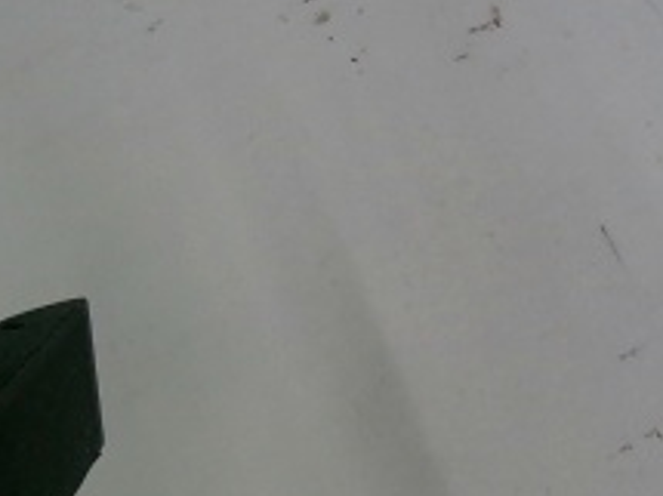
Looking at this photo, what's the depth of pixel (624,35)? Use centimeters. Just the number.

26.1

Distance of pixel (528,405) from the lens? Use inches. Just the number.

8.9

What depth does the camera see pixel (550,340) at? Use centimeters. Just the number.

23.1

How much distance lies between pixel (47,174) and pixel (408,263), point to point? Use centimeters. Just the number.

14.3

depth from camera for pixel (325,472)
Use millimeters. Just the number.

224

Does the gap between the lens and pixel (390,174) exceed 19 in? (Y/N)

N

